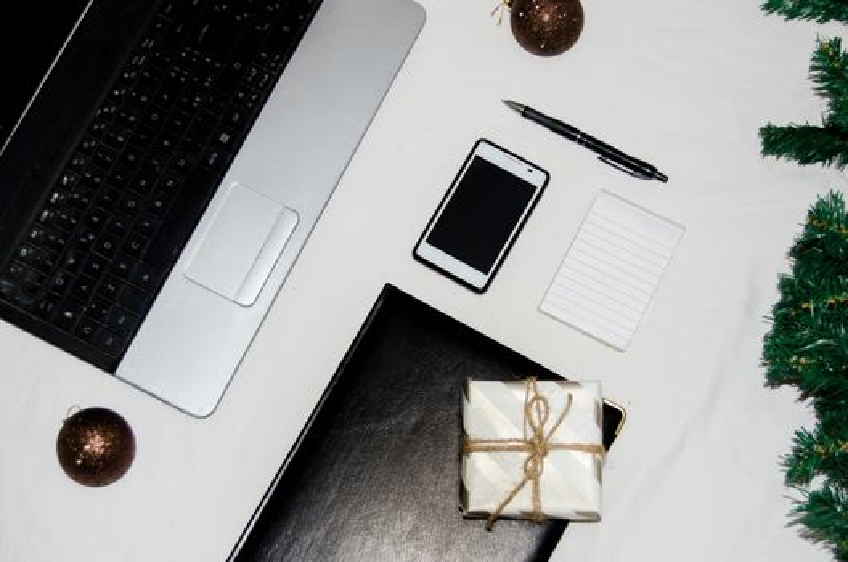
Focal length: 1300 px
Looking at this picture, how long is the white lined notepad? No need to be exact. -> 0.11 m
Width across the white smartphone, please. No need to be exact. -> 0.06 m
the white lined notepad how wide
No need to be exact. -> 0.07 m
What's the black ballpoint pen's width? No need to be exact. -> 0.01 m
